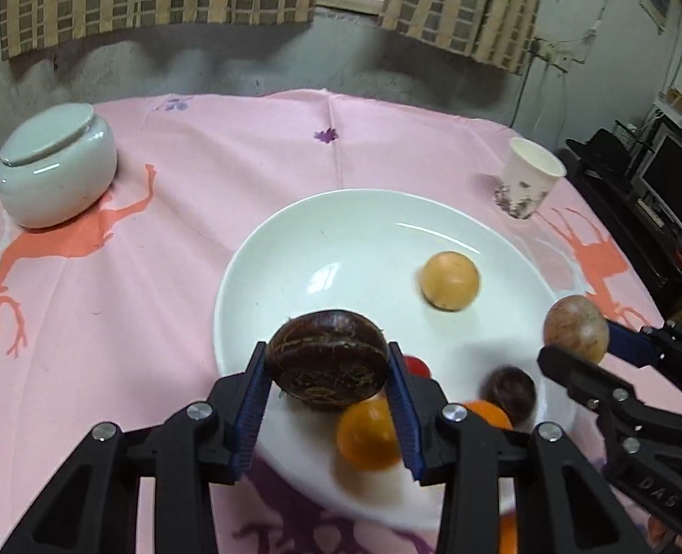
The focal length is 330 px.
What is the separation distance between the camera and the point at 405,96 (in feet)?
2.89

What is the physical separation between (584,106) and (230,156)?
136.4 centimetres

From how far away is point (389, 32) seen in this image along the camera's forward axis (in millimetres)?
716

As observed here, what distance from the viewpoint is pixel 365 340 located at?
0.10m

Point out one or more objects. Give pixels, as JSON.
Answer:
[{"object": "monitor", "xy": [680, 182]}]

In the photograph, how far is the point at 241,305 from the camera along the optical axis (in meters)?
0.19

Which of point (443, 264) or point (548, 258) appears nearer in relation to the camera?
point (443, 264)

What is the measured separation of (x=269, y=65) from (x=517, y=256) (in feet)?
2.65

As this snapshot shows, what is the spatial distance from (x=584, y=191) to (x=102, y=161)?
135.5cm

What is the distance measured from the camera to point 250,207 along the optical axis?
272 mm

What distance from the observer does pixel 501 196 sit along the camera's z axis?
1.102 feet

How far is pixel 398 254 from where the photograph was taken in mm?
264

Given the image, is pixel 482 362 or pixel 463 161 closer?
pixel 482 362

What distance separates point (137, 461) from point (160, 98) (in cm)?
48.7

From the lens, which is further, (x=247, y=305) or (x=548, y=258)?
(x=548, y=258)

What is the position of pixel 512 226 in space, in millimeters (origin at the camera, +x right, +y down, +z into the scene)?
(194, -56, 333)

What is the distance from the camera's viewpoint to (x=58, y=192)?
195 millimetres

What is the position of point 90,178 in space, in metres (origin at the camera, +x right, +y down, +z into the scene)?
(-0.220, -0.085, 0.220)
